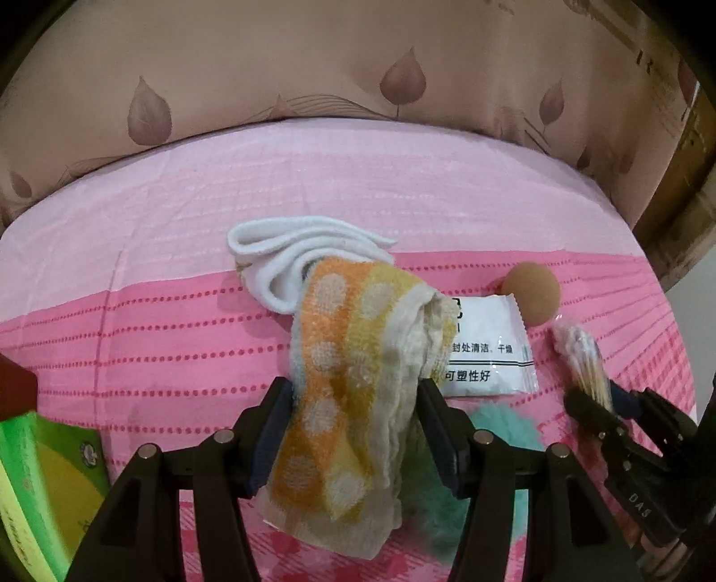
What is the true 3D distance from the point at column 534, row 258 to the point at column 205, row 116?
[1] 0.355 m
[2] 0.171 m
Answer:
[1] 0.355 m
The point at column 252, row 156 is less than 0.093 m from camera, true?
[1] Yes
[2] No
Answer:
[2] No
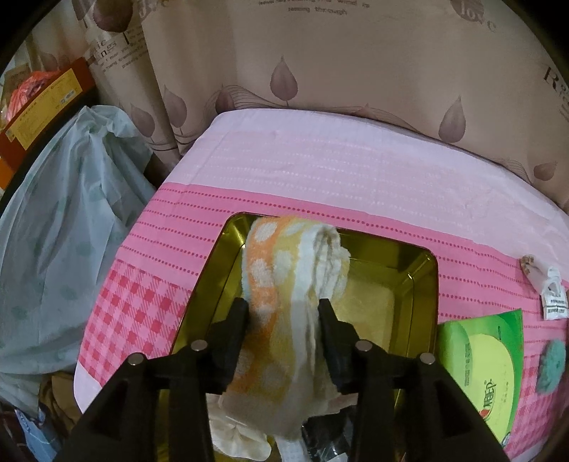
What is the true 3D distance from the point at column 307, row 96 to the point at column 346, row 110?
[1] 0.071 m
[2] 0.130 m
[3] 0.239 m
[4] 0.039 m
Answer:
[1] 0.071 m
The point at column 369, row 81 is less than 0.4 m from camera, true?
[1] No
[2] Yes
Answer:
[2] Yes
